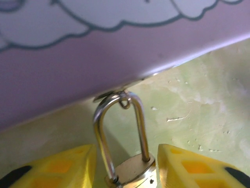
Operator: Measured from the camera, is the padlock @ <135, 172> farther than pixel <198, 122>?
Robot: No
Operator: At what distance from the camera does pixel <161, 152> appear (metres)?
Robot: 0.084 metres
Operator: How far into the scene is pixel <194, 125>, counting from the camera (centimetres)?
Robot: 12.7 centimetres
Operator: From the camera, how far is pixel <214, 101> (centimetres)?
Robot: 13.9 centimetres
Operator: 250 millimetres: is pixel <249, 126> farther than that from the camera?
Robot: No
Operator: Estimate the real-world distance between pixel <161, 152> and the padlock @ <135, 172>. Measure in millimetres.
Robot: 18 millimetres
